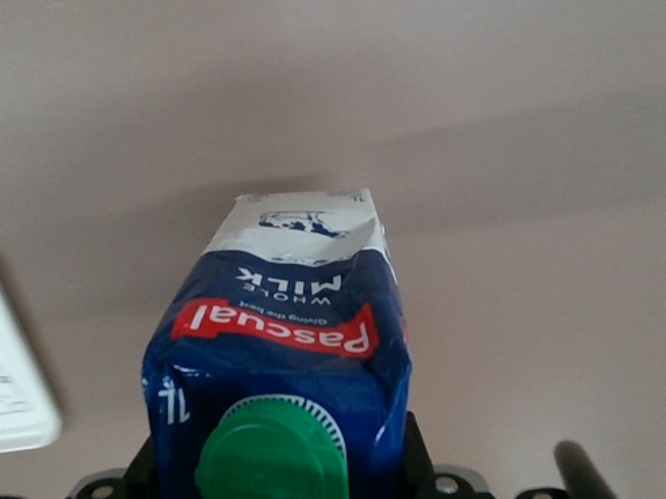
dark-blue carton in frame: Yes
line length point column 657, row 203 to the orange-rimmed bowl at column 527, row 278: Not in frame
